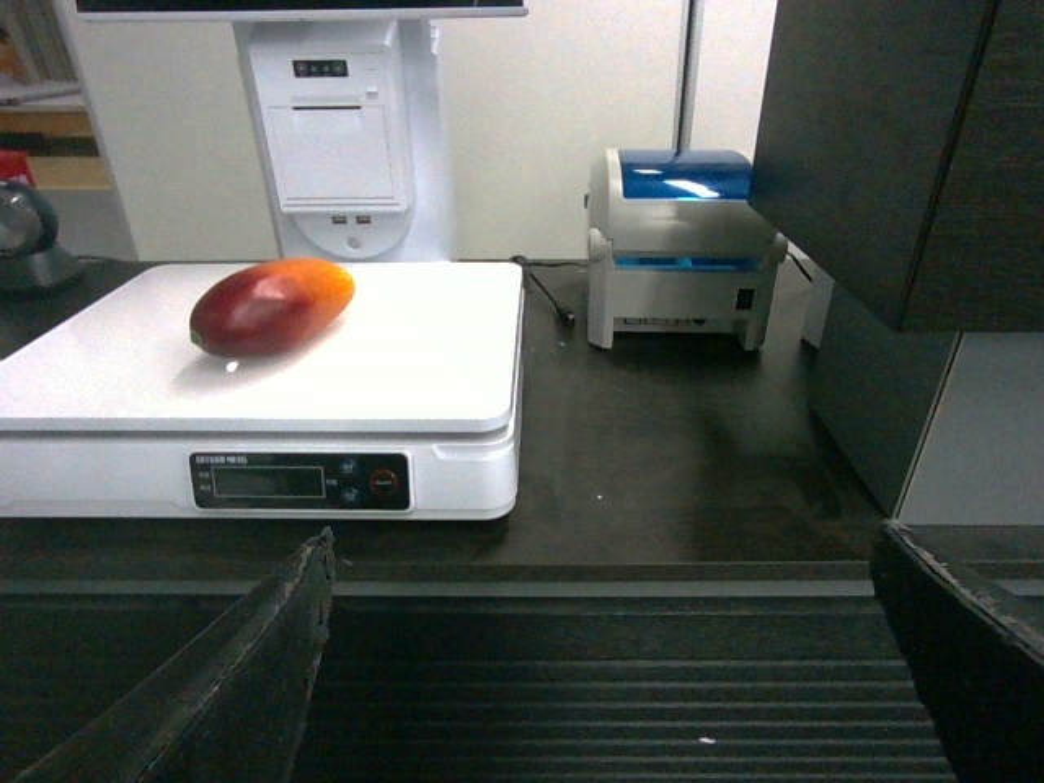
**What is the direct line distance between the dark cabinet and the mango (cm)?**
About 35.7 centimeters apart.

**From the camera, how far is the mango (cm)?**
It's 42.0 centimeters away.

**How long is the mango in reality (cm)?**
I'd put the mango at 11.1 centimeters.

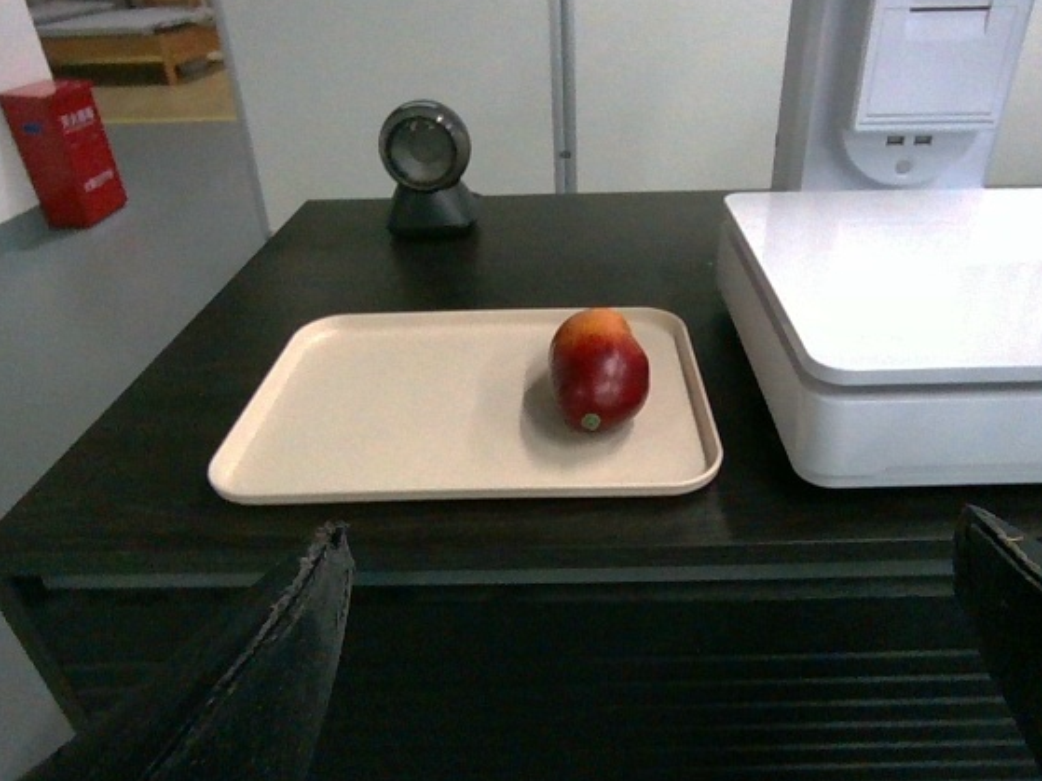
**From the camera, how far is the mango (cm)?**
It's 45.5 centimeters away.

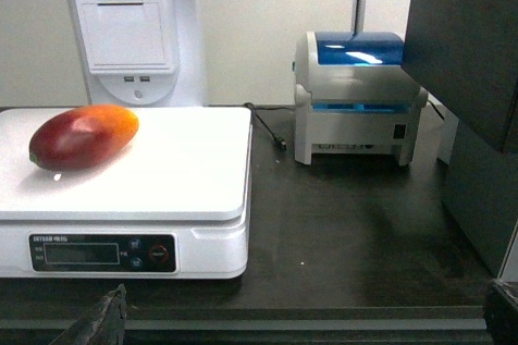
**From the camera, how far is the dark cabinet (cm)?**
It's 32.1 centimeters away.

